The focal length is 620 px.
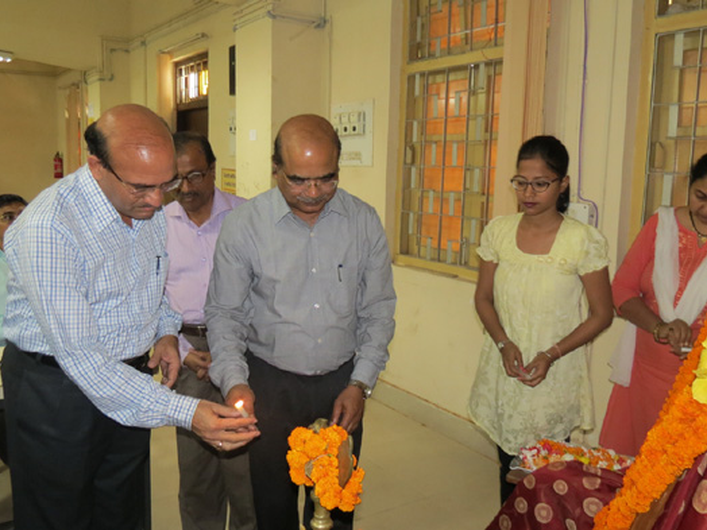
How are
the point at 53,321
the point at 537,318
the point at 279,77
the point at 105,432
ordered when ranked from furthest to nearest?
1. the point at 279,77
2. the point at 537,318
3. the point at 105,432
4. the point at 53,321

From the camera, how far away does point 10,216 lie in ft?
10.8

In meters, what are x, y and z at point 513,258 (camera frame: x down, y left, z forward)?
(-0.03, -0.64, 2.50)

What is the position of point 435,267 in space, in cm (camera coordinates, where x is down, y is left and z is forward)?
(2, -58, 440)

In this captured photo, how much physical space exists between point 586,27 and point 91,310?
2793mm

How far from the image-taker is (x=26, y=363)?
1.82 m

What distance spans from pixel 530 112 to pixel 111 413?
260cm

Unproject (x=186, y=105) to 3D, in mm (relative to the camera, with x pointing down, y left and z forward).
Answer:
(-1963, 2055, 7658)

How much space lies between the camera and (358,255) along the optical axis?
2.10 metres

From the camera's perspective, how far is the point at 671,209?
101 inches

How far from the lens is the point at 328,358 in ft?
6.75

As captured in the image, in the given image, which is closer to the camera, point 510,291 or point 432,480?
point 510,291

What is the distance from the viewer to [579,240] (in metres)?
2.39

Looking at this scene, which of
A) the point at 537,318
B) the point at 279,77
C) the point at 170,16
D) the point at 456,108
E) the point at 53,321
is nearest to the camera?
the point at 53,321

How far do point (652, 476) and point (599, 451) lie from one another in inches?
29.5

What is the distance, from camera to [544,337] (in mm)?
2438

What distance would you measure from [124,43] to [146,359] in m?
7.87

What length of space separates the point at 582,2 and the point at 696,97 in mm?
766

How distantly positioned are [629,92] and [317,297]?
2.06 meters

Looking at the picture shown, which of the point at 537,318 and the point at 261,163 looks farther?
the point at 261,163

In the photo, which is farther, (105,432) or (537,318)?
(537,318)

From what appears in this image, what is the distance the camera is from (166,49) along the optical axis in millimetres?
7699

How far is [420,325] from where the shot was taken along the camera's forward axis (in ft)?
14.6
